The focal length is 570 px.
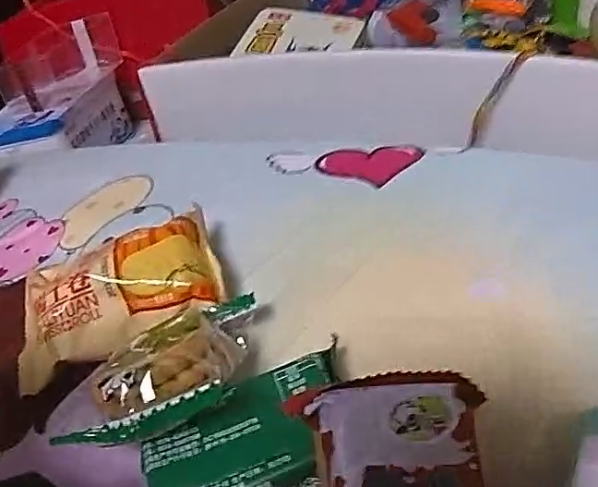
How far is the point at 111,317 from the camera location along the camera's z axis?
0.224m

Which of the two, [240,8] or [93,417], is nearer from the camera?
[93,417]

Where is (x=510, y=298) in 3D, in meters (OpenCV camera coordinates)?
(0.082, 0.020, 0.208)

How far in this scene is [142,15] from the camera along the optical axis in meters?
0.509

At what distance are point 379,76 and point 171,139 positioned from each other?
7.12 inches

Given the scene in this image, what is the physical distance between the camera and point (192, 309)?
204 mm

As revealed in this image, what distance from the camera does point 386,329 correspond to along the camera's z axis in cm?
21.0

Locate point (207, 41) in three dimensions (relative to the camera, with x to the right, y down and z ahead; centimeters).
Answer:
(-8.5, -17.9, 47.9)

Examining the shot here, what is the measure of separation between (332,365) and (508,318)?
2.78 inches

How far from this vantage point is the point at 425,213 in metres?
0.256

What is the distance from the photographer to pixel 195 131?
1.373 ft

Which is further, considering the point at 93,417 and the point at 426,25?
the point at 426,25

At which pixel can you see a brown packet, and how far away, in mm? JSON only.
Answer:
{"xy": [397, 434], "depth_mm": 117}

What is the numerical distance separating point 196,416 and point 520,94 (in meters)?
0.247

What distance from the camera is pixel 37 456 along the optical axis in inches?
7.89

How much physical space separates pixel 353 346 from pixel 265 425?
2.13 inches

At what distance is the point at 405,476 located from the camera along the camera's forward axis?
0.363 feet

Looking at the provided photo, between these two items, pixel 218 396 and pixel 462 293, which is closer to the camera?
pixel 218 396
